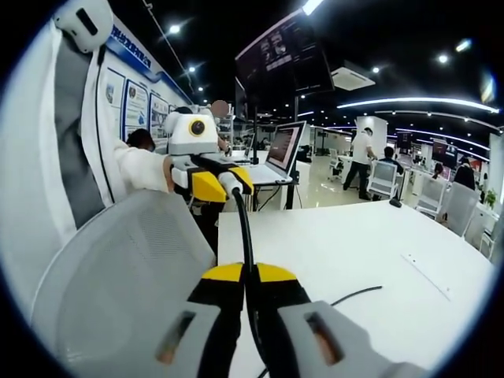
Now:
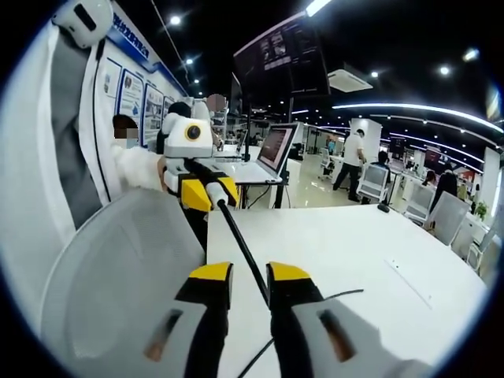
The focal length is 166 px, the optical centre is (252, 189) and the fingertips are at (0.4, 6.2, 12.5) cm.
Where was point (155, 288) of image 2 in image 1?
[162, 291]
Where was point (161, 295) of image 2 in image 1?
[170, 298]
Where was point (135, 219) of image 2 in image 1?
[141, 220]
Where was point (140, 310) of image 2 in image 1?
[146, 313]
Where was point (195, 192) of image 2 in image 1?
[207, 183]
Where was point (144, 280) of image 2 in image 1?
[150, 283]
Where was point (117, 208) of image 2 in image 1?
[121, 209]
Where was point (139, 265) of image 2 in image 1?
[145, 267]
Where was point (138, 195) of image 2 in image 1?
[143, 197]
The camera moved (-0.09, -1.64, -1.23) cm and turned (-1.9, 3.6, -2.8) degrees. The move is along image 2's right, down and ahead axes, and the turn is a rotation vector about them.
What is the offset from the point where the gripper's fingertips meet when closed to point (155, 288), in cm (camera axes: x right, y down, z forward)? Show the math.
Match in image 1: (162, 291)
Lens distortion: too large to triangulate
Estimated depth ≈ 20.8 cm
Right of the camera ≈ -16.3 cm
Down from the camera ≈ 16.6 cm
Offset = (right, down, depth) - fingertips = (-16.3, 16.6, 20.8) - (0.4, 6.2, 12.5) = (-16.7, 10.4, 8.3) cm
Would closing now pinch that exact spot? no
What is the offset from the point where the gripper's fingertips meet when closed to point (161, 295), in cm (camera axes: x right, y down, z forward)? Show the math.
Match in image 1: (170, 298)
Lens distortion: too large to triangulate
Estimated depth ≈ 21.2 cm
Right of the camera ≈ -15.6 cm
Down from the camera ≈ 18.3 cm
Offset = (right, down, depth) - fingertips = (-15.6, 18.3, 21.2) - (0.4, 6.2, 12.5) = (-16.0, 12.1, 8.7) cm
Would closing now pinch that exact spot? no
